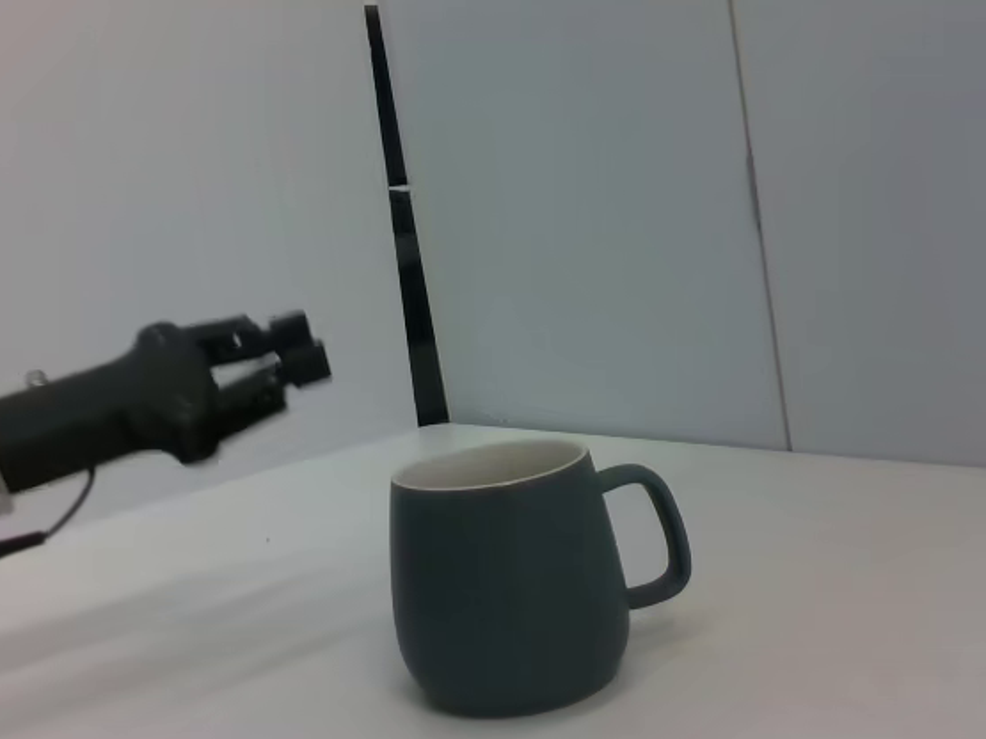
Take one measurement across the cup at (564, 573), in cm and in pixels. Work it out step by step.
True span ~ 12.5 cm
Endpoints: (394, 589), (689, 562)
Span in pixels = sqrt((689 - 394)**2 + (589 - 562)**2) = 296 px
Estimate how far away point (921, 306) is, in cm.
64.0
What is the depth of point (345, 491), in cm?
81.6
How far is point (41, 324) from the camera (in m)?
0.822
